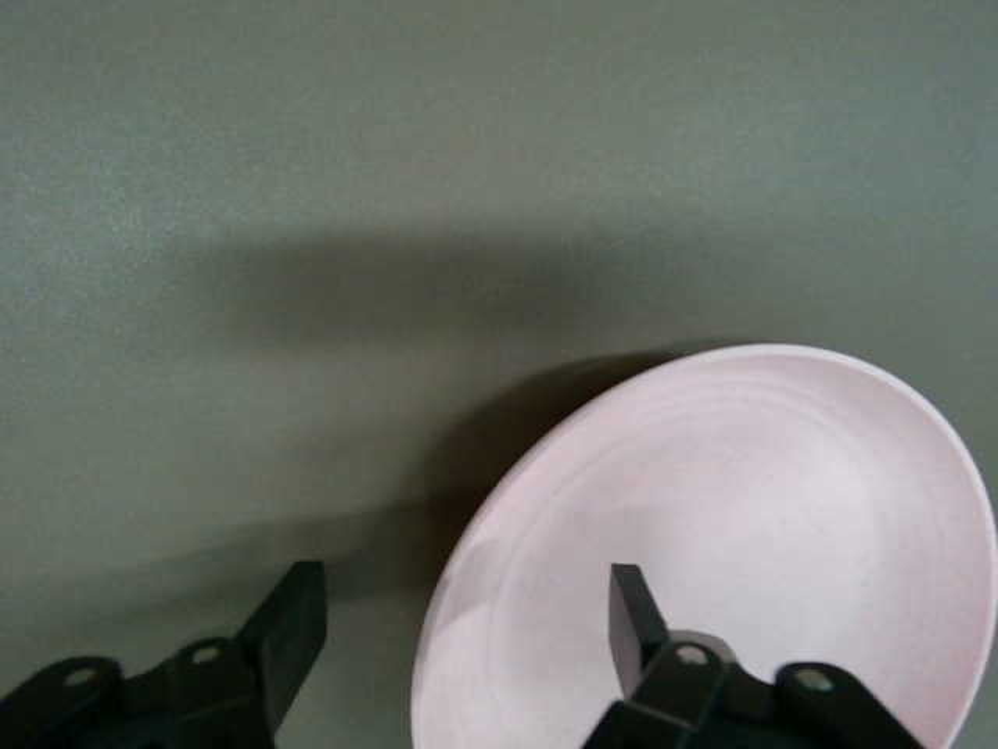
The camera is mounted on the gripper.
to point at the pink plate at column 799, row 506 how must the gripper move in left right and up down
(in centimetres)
right by 11.4; up by 1.4
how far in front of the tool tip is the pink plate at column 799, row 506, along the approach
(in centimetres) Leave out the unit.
4.9
